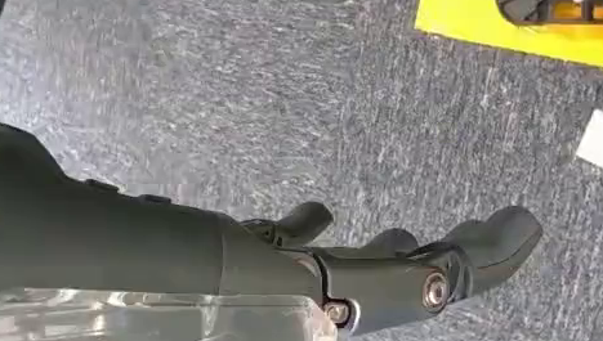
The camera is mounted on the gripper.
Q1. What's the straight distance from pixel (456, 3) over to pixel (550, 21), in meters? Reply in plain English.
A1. I get 0.129 m.

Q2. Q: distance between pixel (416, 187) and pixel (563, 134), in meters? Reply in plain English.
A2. Straight line: 0.201 m.

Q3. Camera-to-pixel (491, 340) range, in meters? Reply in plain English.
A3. 0.654 m from the camera.

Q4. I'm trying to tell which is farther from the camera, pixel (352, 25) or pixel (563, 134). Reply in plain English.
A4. Probably pixel (352, 25).

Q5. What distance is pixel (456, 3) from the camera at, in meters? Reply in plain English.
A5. Roughly 0.634 m.

